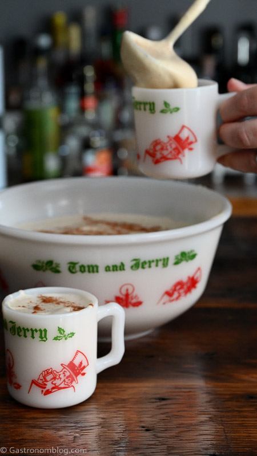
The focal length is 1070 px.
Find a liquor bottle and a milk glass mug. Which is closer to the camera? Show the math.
Liquor bottle: pixel (41, 121), depth ≈ 188.0 cm
Milk glass mug: pixel (177, 130), depth ≈ 98.1 cm
Compare the depths: 98.1 < 188.0
Closer: milk glass mug
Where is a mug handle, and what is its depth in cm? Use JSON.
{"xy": [115, 335], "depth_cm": 90.5}
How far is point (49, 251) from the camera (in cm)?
93.3
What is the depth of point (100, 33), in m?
2.07
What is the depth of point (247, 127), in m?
0.98
